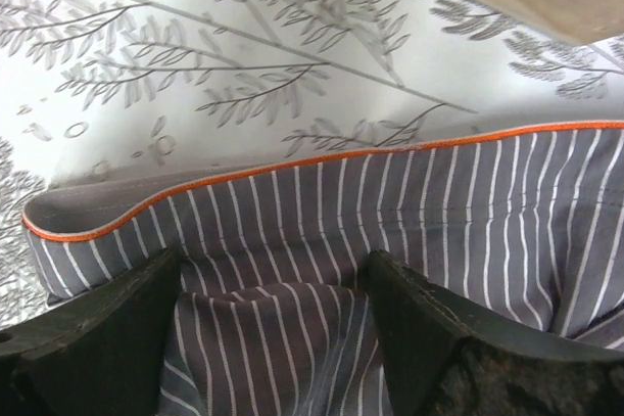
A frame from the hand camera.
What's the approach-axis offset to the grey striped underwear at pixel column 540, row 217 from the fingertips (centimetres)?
1.0 centimetres
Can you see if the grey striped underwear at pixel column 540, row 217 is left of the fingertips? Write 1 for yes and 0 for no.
0
